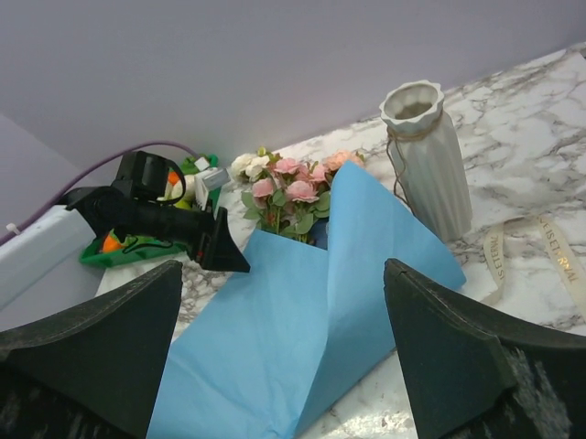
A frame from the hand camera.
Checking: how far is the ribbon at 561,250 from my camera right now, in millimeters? 458 millimeters
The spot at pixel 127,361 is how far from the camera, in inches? 4.0 inches
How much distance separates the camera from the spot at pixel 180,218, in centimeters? 55.5 centimeters
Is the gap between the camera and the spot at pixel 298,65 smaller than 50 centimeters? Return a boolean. false
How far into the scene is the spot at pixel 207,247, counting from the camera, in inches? 21.7 inches
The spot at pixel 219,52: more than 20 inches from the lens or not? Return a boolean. true
